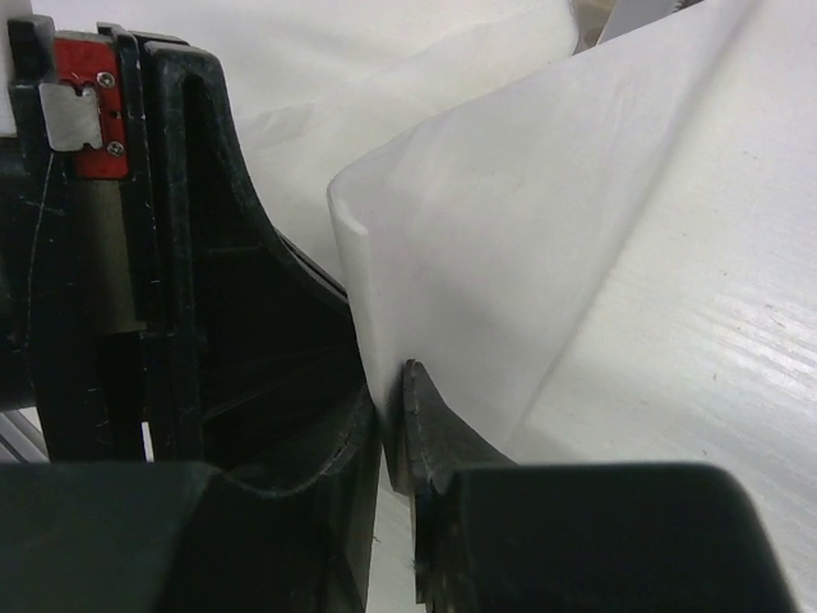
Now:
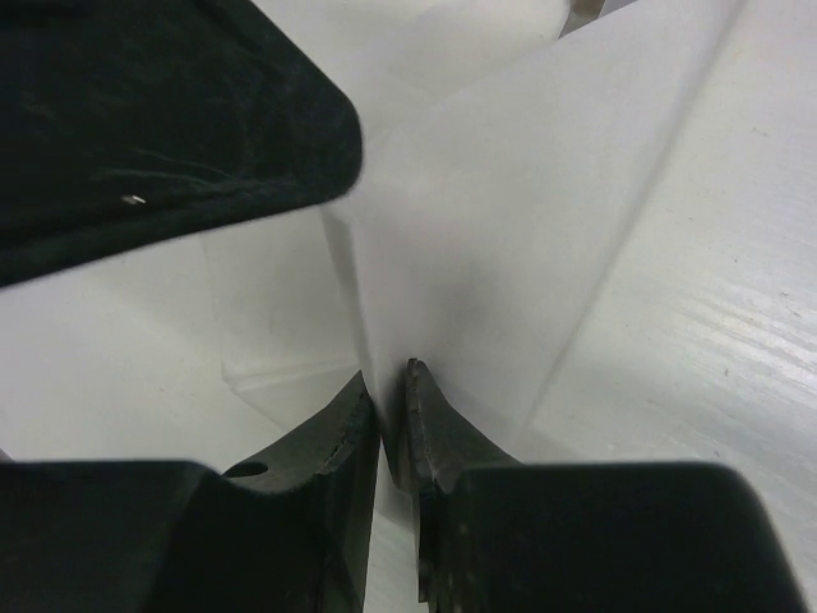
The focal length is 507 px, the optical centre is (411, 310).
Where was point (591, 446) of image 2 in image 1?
[588, 443]
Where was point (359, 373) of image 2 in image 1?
moved
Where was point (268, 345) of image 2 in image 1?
hidden
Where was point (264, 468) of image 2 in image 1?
on the gripper
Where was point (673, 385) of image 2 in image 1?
[665, 387]
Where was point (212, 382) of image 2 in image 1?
hidden
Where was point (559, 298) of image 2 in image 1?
[561, 304]
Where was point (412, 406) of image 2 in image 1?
on the gripper
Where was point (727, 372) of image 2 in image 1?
[715, 376]
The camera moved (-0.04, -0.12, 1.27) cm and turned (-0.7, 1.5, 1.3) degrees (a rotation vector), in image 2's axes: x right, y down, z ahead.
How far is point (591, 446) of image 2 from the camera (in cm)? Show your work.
Same point in image 1: (588, 443)
Lens distortion: small
Corrected for the turn = (588, 443) rotated by (0.7, -1.5, -1.3) degrees = (576, 431)
Disparity in x = 576 - 591 = -15 px
Pixels from centre = 576 - 411 = 165 px
Depth = (focal length × move right - pixels from centre × move ahead) / disparity = (507 × (-0.04) - 165 × 1.27) / (-15) = (-20.28 - 209.55) / (-15) = -229.83 / (-15) = 15.3 cm
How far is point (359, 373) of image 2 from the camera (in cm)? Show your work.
Same point in image 1: it moved, so can't triangulate
Estimated depth ≈ 13.3 cm
